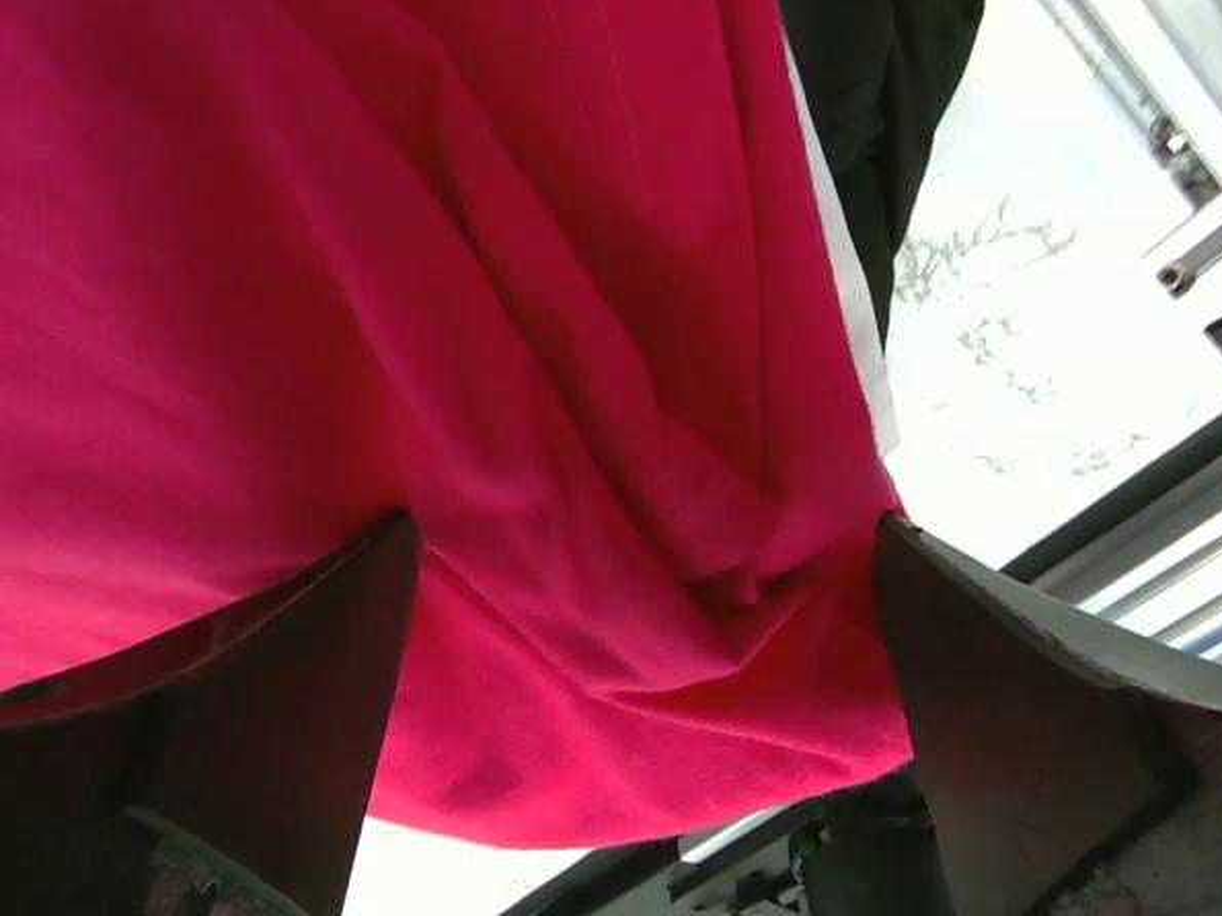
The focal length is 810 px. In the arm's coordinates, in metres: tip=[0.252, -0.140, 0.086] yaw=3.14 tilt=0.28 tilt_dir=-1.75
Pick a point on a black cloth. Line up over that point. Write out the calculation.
Black cloth: pixel (884, 7)
Going straight down, the gripper lands at: (642, 537)
Error right in the image ≈ 0.052 m
Error up in the image ≈ 0.081 m
Image right, in the arm's axes = (cos(yaw), sin(yaw)) = (cos(3.14), sin(3.14)) = (-1.000, 0.002)
Image up, in the arm's axes = (-sin(yaw), cos(yaw)) = (-0.002, -1.000)
Move = error right · image right + error up · image up = 0.052 · (-1.000, 0.002) + 0.081 · (-0.002, -1.000) = (-0.052, -0.081) m
Goal = tip + move = (0.252, -0.140) + (-0.052, -0.081) = (0.200, -0.221) m
Distance to move = √((-0.052)² + (-0.081)²) = 0.096 m
Lined up before the move (within 0.02 m)? 0.096 ≥ 0.02, so no
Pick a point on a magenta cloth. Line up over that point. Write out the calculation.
Magenta cloth: pixel (426, 222)
Going straight down, the gripper lands at: (642, 537)
Error right in the image ≈ -0.032 m
Error up in the image ≈ 0.057 m
Image right, in the arm's axes = (cos(yaw), sin(yaw)) = (cos(3.14), sin(3.14)) = (-1.000, 0.002)
Image up, in the arm's axes = (-sin(yaw), cos(yaw)) = (-0.002, -1.000)
Move = error right · image right + error up · image up = -0.032 · (-1.000, 0.002) + 0.057 · (-0.002, -1.000) = (0.032, -0.057) m
Goal = tip + move = (0.252, -0.140) + (0.032, -0.057) = (0.284, -0.197) m
Distance to move = √(0.032² + (-0.057)²) = 0.065 m
Lined up before the move (within 0.02 m)? 0.065 ≥ 0.02, so no
